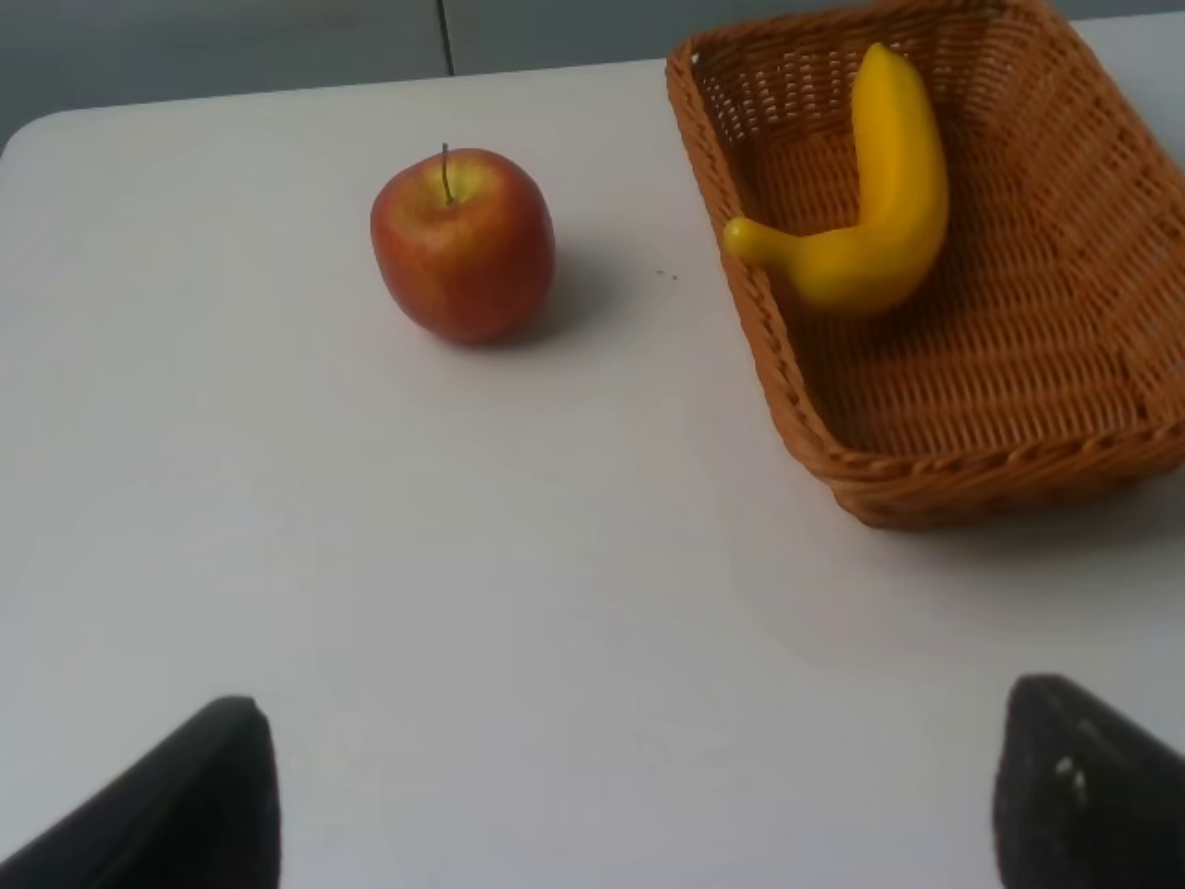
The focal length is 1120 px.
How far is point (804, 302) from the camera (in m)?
0.454
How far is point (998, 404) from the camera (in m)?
0.462
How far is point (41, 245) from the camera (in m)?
0.558
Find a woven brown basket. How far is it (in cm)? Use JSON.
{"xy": [1037, 465], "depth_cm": 37.8}
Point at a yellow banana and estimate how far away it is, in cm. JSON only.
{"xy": [871, 186], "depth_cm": 49.9}
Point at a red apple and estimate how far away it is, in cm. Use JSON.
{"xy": [465, 247], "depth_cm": 46.2}
